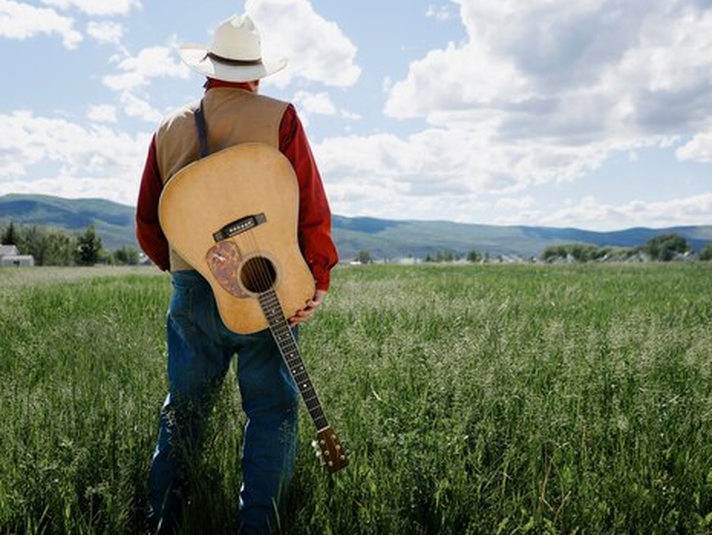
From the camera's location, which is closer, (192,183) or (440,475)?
(192,183)

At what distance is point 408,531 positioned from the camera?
13.2ft

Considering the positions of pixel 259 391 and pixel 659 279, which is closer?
pixel 259 391

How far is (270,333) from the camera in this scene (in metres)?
3.68

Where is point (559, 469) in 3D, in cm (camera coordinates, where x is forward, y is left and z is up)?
(463, -142, -142)

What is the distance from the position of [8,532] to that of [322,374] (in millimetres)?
2714

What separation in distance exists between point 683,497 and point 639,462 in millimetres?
335

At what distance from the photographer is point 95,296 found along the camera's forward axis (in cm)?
1467

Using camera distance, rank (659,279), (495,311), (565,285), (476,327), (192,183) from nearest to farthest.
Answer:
(192,183) → (476,327) → (495,311) → (565,285) → (659,279)

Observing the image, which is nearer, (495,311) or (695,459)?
(695,459)

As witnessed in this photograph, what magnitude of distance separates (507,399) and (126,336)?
155 inches

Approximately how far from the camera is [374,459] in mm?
4415

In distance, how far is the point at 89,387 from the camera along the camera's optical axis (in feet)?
16.0

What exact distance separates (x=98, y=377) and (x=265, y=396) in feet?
7.54

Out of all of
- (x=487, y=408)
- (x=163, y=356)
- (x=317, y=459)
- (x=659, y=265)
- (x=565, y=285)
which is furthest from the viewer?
(x=659, y=265)

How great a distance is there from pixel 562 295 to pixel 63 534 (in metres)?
14.4

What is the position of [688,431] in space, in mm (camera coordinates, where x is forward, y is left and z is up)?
(5150, -2545, -1261)

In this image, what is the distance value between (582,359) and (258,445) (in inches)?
153

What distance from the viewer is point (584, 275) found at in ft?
93.9

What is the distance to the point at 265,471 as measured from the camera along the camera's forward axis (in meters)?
3.69

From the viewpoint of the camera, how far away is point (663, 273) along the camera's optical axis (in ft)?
98.8

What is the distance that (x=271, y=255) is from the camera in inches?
143

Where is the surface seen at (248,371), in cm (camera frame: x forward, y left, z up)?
(373, 62, -60)
